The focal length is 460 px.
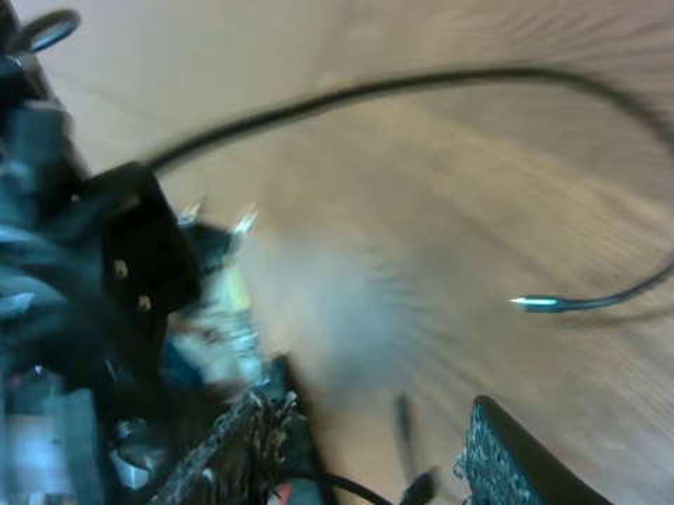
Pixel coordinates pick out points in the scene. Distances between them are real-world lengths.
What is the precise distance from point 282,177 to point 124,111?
28.7 cm

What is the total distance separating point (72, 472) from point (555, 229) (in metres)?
0.312

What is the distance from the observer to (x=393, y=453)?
39.7 cm

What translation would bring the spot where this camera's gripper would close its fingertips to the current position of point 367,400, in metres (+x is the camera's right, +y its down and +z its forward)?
(0.022, 0.112, 0.355)

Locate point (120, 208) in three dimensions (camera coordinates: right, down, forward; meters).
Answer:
(-0.087, -0.018, 0.192)

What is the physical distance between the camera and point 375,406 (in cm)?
43.7

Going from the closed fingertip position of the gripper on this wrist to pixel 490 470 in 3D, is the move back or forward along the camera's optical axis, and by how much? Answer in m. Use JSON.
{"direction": "back", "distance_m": 0.019}

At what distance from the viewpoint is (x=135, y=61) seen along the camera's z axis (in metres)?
0.783

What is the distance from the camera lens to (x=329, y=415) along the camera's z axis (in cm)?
49.9

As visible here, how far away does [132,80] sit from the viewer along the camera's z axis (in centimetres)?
79.5

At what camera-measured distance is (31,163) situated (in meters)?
0.163

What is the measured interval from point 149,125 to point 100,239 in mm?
742

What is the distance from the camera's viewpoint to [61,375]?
0.486 ft

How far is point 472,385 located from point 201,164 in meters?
0.709

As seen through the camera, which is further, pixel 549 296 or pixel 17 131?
pixel 549 296

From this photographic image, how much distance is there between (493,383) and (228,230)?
0.738 meters

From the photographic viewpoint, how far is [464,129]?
449mm

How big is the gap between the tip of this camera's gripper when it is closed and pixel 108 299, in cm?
11.0

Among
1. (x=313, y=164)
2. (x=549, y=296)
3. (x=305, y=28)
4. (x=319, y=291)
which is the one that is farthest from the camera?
(x=305, y=28)

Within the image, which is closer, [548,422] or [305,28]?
[548,422]

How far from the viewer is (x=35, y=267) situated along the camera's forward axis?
0.162 metres

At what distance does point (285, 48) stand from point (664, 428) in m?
0.819

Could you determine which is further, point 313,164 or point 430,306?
point 313,164

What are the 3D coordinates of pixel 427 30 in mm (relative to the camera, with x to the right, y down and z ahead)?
(117, -286, 573)

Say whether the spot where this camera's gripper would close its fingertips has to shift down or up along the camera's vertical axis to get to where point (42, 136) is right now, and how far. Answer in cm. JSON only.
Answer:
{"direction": "up", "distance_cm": 7.3}

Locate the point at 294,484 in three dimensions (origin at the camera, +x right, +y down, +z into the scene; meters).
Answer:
(-0.042, 0.235, 0.467)

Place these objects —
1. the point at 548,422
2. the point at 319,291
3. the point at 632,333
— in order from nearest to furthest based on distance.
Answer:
the point at 632,333 → the point at 548,422 → the point at 319,291
